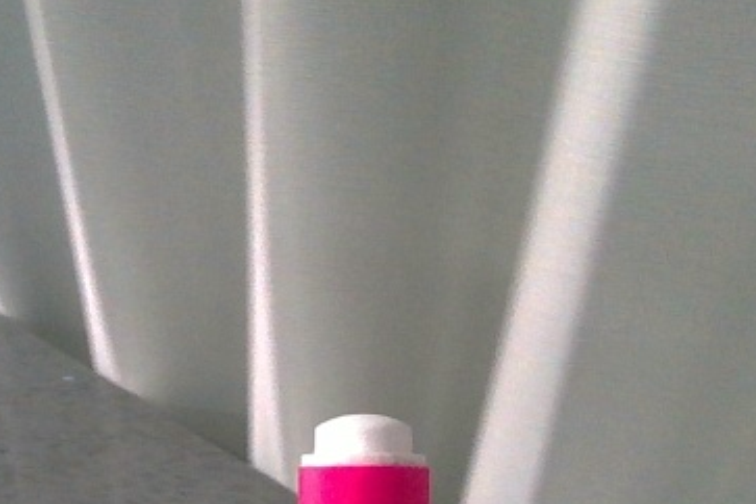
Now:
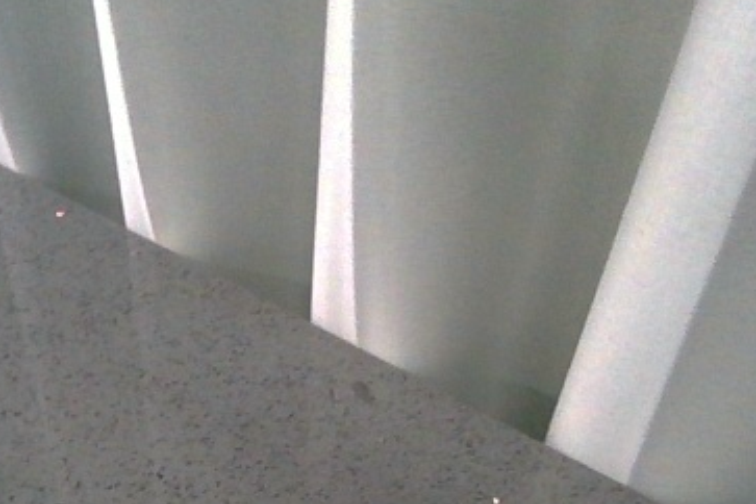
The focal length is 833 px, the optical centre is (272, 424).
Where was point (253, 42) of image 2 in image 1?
[194, 237]
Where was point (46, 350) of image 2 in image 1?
[19, 491]
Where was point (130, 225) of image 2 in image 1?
[97, 368]
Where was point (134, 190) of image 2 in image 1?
[101, 334]
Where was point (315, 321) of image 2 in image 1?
[251, 462]
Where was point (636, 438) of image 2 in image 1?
out of view
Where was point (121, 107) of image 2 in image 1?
[88, 279]
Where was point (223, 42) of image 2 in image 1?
[171, 236]
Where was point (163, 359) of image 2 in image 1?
[119, 499]
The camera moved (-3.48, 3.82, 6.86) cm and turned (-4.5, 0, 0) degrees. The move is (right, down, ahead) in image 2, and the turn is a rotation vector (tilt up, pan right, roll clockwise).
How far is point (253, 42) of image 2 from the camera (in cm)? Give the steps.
Same point in image 1: (194, 237)
Lens distortion: small
Without the rotation = (194, 237) rotated by (4.5, 0, 0) degrees = (192, 167)
Parallax in y = 167 − 42 = 125 px
Pixels from centre = 167 − 424 = -257 px
Depth = (focal length × move down − pixels from centre × move ahead) ÷ parallax = (833 × 3.82 − (-257) × 6.86) ÷ 125 = (3182.06 − (-1763.02)) ÷ 125 = 4945.08 ÷ 125 = 39.6 cm
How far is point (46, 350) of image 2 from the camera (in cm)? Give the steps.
Same point in image 1: (19, 491)
Lens distortion: small
Without the rotation = (19, 491) rotated by (4.5, 0, 0) degrees = (20, 425)
Parallax in y = 425 − 350 = 75 px
Pixels from centre = 425 − 424 = 1 px
Depth = (focal length × move down − pixels from centre × move ahead) ÷ parallax = (833 × 3.82 − 1 × 6.86) ÷ 75 = (3182.06 − 6.86) ÷ 75 = 3175.2 ÷ 75 = 42.3 cm
